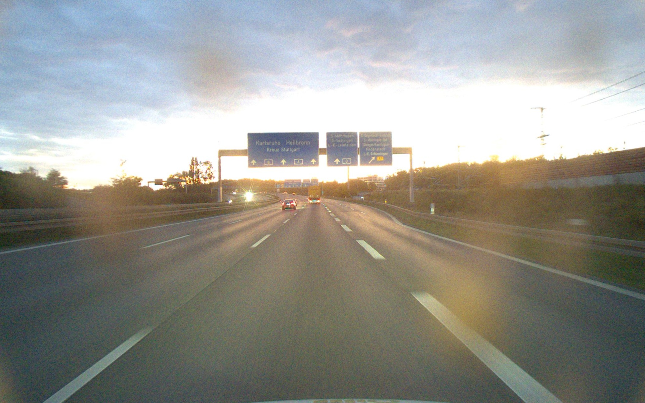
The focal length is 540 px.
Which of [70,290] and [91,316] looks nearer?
[91,316]

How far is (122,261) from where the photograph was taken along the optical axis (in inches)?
549

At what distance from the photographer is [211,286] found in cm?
991

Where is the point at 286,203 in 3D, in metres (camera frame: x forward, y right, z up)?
(74.15, -5.68, -0.71)

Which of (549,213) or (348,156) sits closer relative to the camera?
(549,213)

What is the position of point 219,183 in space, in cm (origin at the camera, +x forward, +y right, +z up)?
(6834, -1366, 182)

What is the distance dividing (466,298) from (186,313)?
4.35 m

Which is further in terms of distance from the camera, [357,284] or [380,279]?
[380,279]

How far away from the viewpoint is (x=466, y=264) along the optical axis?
13197 mm

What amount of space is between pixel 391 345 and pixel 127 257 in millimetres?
11117

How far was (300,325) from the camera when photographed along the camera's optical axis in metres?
6.78

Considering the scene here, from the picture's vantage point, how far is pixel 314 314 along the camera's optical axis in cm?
746

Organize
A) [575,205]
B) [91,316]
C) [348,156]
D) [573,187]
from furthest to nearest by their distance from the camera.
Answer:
[348,156]
[573,187]
[575,205]
[91,316]

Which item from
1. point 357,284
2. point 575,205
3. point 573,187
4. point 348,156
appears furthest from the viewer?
point 348,156

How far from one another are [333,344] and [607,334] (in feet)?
10.6

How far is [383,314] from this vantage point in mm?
7503

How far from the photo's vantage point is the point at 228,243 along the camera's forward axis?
64.1 feet

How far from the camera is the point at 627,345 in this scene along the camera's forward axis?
589 centimetres

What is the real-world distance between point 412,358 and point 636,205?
26450 millimetres

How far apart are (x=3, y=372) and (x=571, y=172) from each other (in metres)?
44.9

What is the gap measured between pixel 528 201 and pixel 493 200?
374 inches

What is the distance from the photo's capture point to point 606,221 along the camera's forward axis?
3025 centimetres

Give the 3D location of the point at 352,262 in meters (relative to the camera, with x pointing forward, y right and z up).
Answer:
(13.52, 0.61, -1.54)
